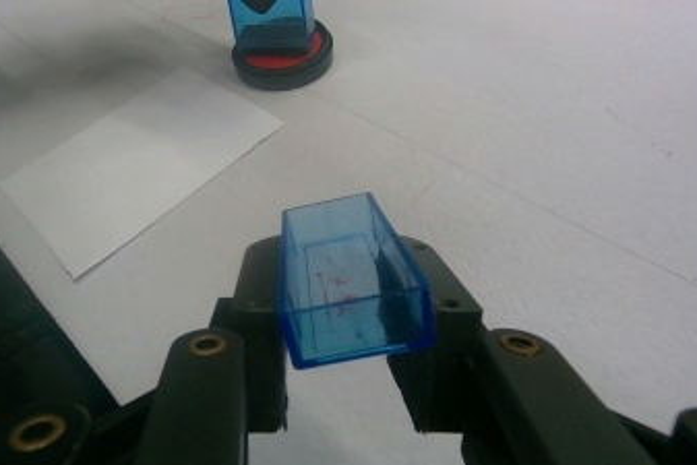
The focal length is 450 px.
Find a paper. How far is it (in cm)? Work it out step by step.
Location: (94, 193)
Edge pixels: (39, 231), (231, 91)
Size in pixels = √((231 - 39)² + (231 - 91)²) = 238 px
Real size ≈ 14.7 cm
Distance = focal length · real size / size in pixels = 450 · 14.7 / 238 = 27.8 cm
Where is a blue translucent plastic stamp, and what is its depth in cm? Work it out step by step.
Location: (282, 52)
Edge pixels: (236, 44), (331, 44)
Size in pixels = 331 - 236 = 95 px
Real size ≈ 6.2 cm
Distance = focal length · real size / size in pixels = 450 · 6.2 / 95 = 29.4 cm
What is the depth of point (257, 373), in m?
0.079
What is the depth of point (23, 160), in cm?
28.6
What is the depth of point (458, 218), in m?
0.222
